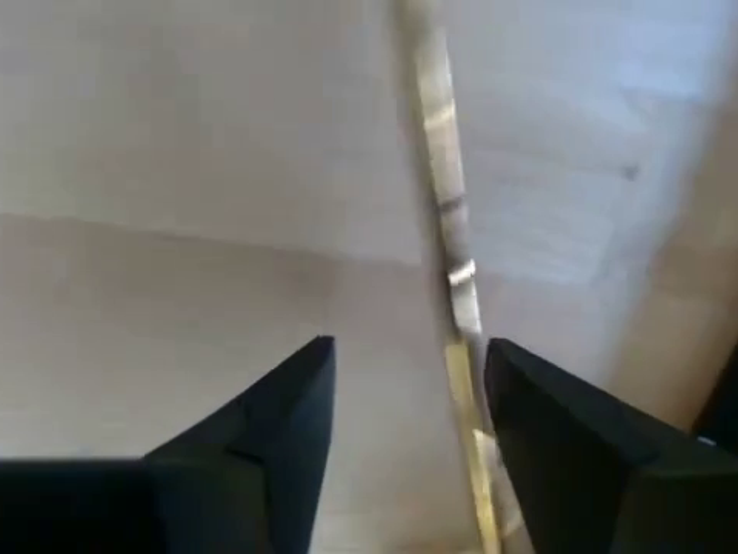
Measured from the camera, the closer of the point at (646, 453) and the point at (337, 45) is the point at (646, 453).
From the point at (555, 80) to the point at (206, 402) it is 4.2in.
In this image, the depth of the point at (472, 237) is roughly 4.4in.
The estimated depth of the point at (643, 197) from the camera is 4.5in.
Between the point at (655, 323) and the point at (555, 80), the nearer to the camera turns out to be the point at (555, 80).
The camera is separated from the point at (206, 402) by 4.7in.
